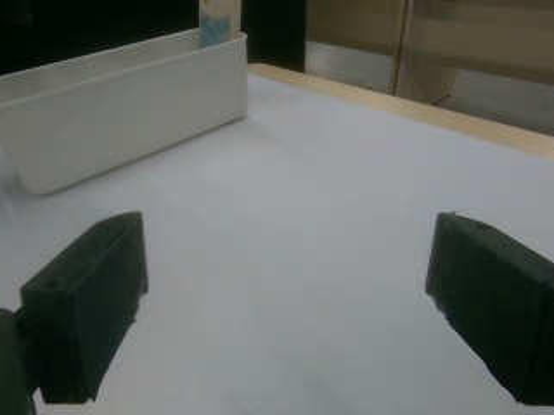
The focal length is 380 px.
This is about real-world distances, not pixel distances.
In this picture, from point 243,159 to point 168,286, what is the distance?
17.2cm

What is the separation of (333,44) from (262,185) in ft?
5.933

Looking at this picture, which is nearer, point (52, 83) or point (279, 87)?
point (52, 83)

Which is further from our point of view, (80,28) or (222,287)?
(80,28)

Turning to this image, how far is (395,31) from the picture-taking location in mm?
1673

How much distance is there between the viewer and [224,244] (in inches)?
11.25

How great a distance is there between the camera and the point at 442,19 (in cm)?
153.0

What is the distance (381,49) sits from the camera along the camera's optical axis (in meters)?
1.771

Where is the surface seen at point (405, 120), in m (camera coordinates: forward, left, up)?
(0.442, -0.148, 0.101)

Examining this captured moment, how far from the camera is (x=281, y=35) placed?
131.5 cm

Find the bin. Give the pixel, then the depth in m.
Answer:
(113, 104), 0.348 m

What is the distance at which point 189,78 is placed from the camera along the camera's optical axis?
38.8cm

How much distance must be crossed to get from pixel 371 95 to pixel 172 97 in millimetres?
302

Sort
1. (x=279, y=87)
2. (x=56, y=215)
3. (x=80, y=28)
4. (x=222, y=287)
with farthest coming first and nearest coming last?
(x=80, y=28), (x=279, y=87), (x=56, y=215), (x=222, y=287)

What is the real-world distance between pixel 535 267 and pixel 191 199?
0.954 ft

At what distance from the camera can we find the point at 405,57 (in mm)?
1711

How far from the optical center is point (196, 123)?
0.420m

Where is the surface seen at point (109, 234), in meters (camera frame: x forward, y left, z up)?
(0.082, 0.038, -0.006)
